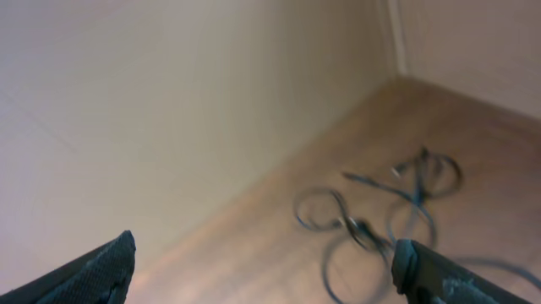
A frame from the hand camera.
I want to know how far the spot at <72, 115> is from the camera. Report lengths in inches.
It's roughly 20.4 inches from the lens.
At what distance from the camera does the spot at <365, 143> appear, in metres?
Maybe 0.698 metres.
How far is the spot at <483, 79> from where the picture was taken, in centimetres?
It's 59.8 centimetres away.
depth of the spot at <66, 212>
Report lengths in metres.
About 0.601 metres from the camera.
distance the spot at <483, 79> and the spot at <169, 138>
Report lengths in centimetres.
~70.8 centimetres
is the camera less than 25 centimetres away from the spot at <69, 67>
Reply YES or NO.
NO
